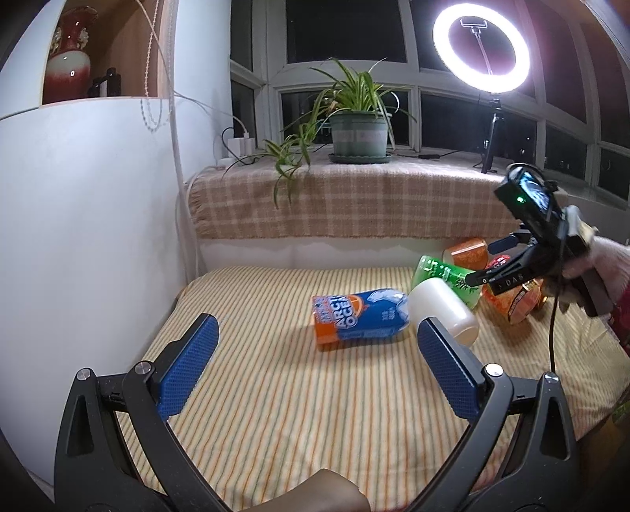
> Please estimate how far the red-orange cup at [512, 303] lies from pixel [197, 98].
Estimated: 0.758 m.
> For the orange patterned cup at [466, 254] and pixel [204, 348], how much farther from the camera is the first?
The orange patterned cup at [466, 254] is farther by 0.312 m.
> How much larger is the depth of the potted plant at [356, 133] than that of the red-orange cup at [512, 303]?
by 0.201 m
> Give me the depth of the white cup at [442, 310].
Roughly 0.258 m.
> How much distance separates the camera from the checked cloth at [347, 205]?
Estimated at 0.443 m.
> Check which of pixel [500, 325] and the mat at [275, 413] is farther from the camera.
Pixel [500, 325] is further.
